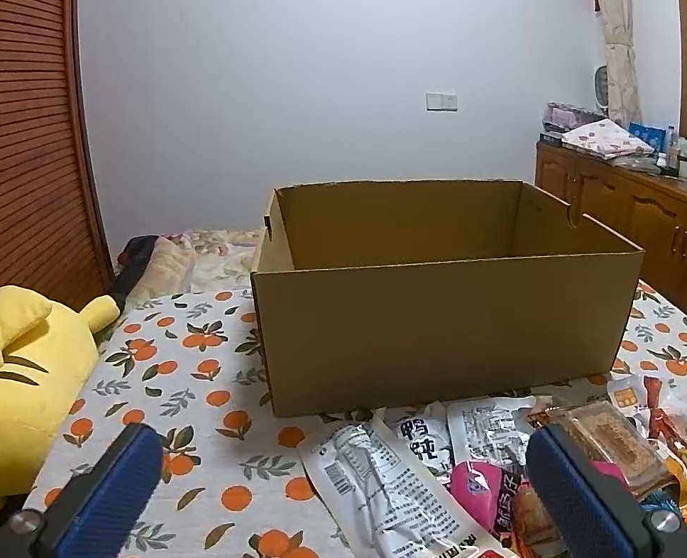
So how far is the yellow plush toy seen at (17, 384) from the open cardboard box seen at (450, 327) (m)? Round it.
Around 0.5 m

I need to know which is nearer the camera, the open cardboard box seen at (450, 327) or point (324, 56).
The open cardboard box seen at (450, 327)

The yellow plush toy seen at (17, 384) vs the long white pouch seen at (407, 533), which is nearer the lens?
The long white pouch

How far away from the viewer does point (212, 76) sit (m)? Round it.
Around 1.9 m

